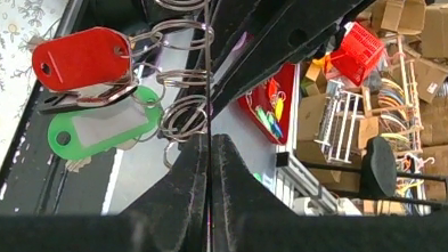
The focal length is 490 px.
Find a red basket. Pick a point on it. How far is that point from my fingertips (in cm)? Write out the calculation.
Where the fingertips would meet: at (212, 137), depth ≈ 14.9 cm
Red basket: at (360, 53), depth ≈ 343.9 cm
Ahead = object depth - fingertip depth = 343.9 - 14.9 = 329.0 cm
Right of the fingertips ≈ 98.9 cm
Down from the fingertips ≈ -18.0 cm
Straight-line distance = √(ahead² + right² + down²) = √(329.0² + 98.9² + (-18.0)²) = 344.0 cm
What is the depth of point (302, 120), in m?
3.14
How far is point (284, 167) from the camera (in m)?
0.91
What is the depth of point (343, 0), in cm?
19.3
